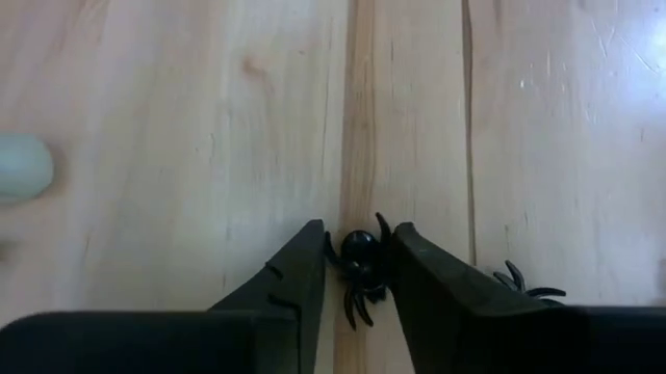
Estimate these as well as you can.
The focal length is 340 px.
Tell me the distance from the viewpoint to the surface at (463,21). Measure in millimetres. About 115 mm.
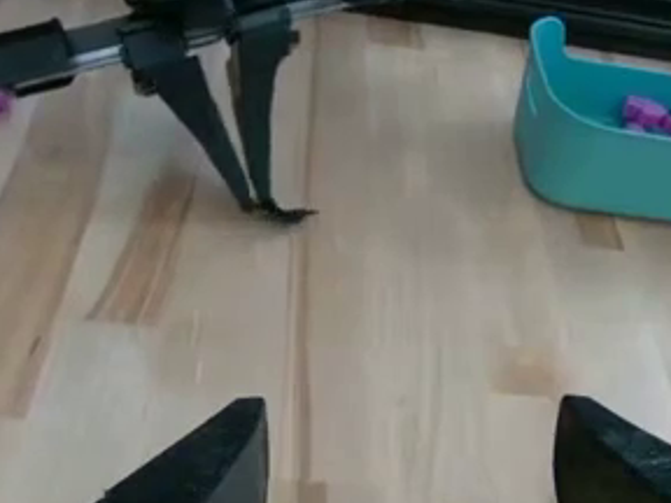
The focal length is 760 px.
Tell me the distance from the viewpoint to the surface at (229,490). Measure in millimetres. About 79 mm.
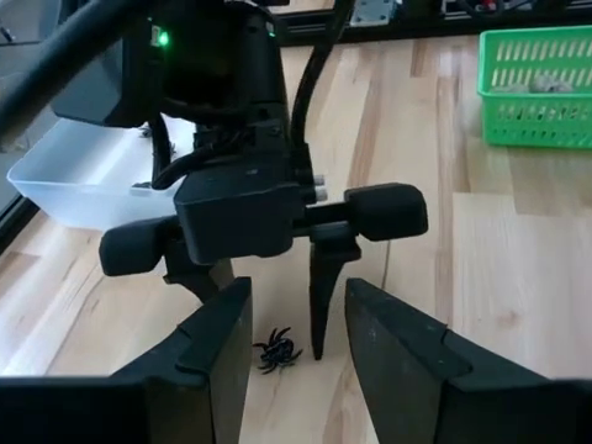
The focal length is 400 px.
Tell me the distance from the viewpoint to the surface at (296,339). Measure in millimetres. About 265 mm.
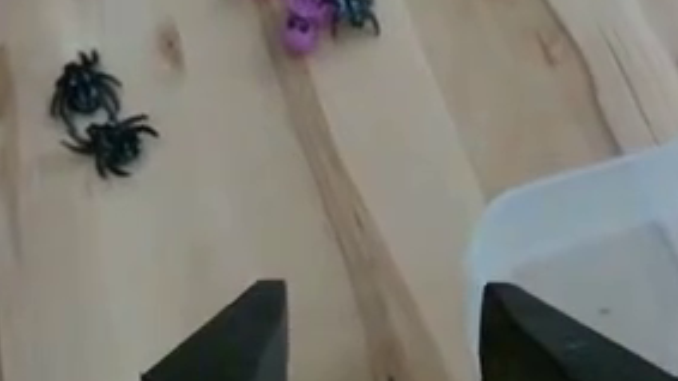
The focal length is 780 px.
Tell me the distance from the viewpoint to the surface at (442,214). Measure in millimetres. About 273 mm.
